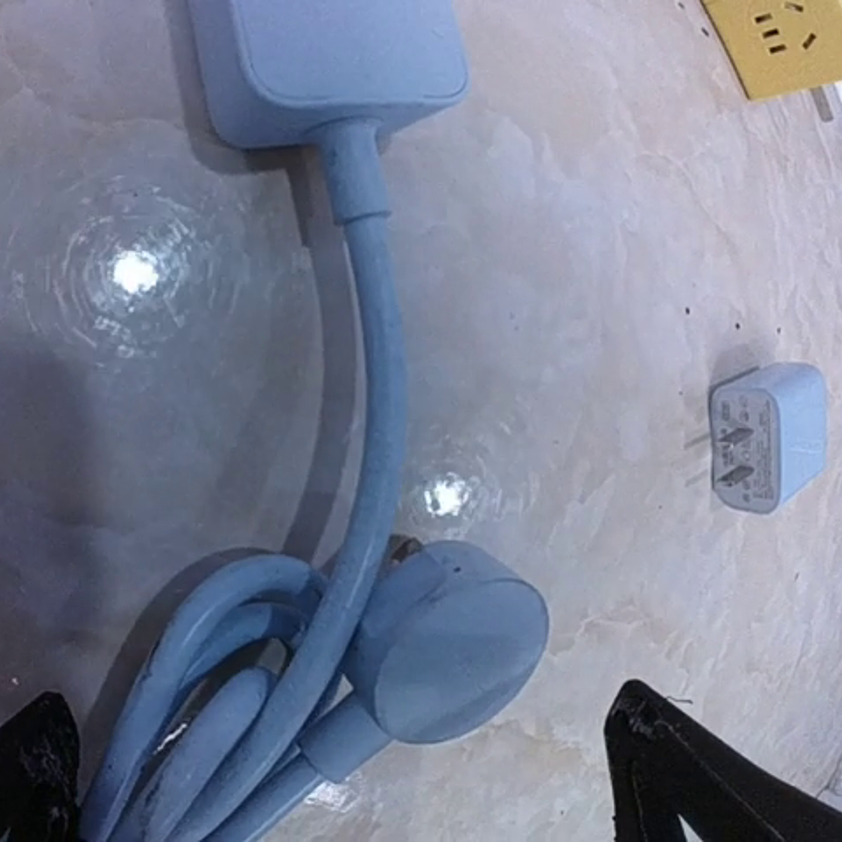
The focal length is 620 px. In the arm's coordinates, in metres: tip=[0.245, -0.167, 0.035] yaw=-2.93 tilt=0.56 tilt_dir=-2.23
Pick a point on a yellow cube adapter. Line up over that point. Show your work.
Yellow cube adapter: at (793, 44)
Spot straight below the gripper: (315, 700)
Offset right in the image ~ 0.186 m
Offset up in the image ~ 0.176 m
Image right, in the arm's axes = (cos(yaw), sin(yaw)) = (cos(-2.93), sin(-2.93)) = (-0.978, -0.210)
Image up, in the arm's axes = (-sin(yaw), cos(yaw)) = (0.210, -0.978)
Move = offset right * image right + offset up * image up = 0.186 * (-0.978, -0.210) + 0.176 * (0.210, -0.978) = (-0.145, -0.211) m
New position = tip + move = (0.245, -0.167) + (-0.145, -0.211) = (0.100, -0.378) m
Length of the move = sqrt((-0.145)**2 + (-0.211)**2) = 0.256 m
Lined up before the move (within 0.02 m)? 0.256 >= 0.02, so no
